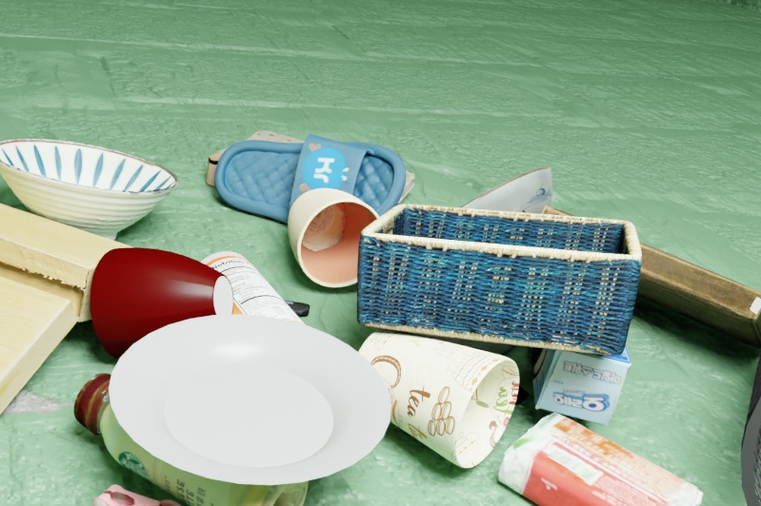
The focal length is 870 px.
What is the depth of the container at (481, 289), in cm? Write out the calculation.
Opposite edges: (357, 266), (637, 289)
Physical size parallel to the image plane ≈ 20.9 cm
Apparent size = √((637 − 357)² + (289 − 266)²) = 281 px
Distance = focal length × physical size / apparent size = 870 × 20.9 / 281 = 64.7 cm
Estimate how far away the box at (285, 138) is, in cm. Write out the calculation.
Opposite edges: (206, 160), (416, 177)
Physical size parallel to the image plane ≈ 24.8 cm
Apparent size = √((416 − 206)² + (177 − 160)²) = 211 px
Distance = focal length × physical size / apparent size = 870 × 24.8 / 211 = 102.3 cm
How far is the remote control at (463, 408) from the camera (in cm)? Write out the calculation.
Opposite edges: (393, 411), (515, 406)
Physical size parallel to the image plane ≈ 9.5 cm
Apparent size = √((515 − 393)² + (411 − 406)²) = 122 px
Distance = focal length × physical size / apparent size = 870 × 9.5 / 122 = 67.7 cm
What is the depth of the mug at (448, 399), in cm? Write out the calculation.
Opposite edges: (358, 351), (518, 391)
Physical size parallel to the image plane ≈ 12.0 cm
Apparent size = √((518 − 358)² + (391 − 351)²) = 165 px
Distance = focal length × physical size / apparent size = 870 × 12.0 / 165 = 63.3 cm
